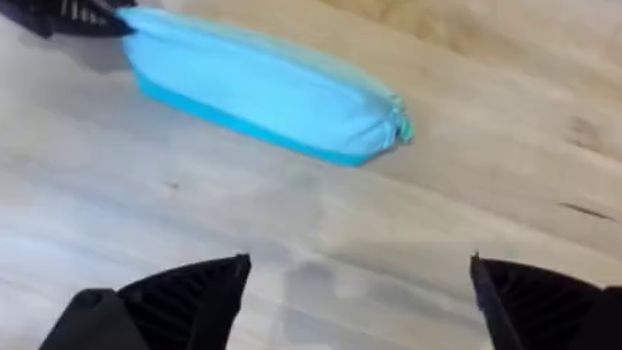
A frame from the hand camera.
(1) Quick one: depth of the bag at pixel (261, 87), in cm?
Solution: Approx. 38.4 cm.
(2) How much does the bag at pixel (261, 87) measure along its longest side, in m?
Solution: Approx. 0.253 m.
